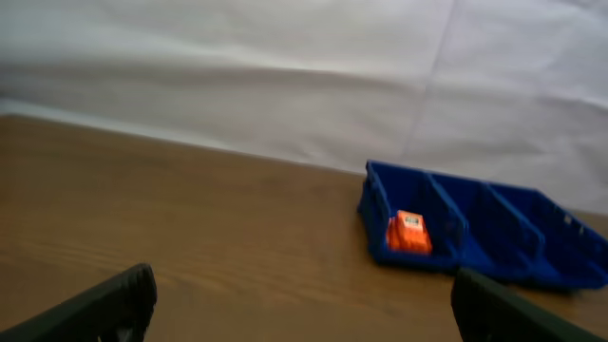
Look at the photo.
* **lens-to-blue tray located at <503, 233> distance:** 42.8 cm.
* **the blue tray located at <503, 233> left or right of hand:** Right.
